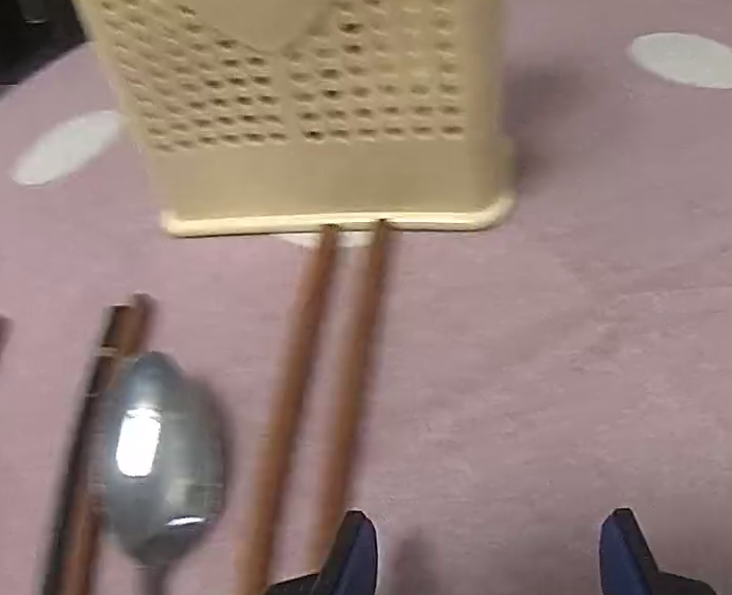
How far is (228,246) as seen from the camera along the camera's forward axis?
23.5cm

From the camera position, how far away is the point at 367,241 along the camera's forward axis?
0.222 meters

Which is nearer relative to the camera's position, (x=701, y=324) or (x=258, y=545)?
(x=258, y=545)

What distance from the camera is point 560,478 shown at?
147mm

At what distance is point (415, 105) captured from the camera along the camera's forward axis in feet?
0.625

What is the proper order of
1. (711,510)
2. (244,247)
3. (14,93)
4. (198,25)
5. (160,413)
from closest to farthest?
(711,510) → (160,413) → (198,25) → (244,247) → (14,93)

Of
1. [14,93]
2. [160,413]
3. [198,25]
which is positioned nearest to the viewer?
[160,413]

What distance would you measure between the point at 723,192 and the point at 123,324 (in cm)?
22.2

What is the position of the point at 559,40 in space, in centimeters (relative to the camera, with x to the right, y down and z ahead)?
(10.1, -14.4, 32.5)

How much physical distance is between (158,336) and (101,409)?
42mm

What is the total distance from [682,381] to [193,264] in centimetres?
17.0

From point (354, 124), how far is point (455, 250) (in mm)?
53

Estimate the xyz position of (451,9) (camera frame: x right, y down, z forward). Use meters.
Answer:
(0.021, -0.079, 0.164)

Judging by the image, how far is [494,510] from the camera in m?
0.145

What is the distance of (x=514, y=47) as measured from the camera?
323 mm

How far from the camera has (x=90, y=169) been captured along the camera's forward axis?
0.308 meters

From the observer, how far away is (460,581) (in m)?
0.133

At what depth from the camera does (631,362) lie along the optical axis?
16.7 centimetres

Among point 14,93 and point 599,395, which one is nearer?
point 599,395

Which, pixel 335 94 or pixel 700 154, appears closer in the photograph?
pixel 335 94

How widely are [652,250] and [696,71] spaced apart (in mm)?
154

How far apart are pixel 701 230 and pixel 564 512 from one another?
11.8 centimetres

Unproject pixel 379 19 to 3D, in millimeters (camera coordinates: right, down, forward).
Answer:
(1, -79, 171)
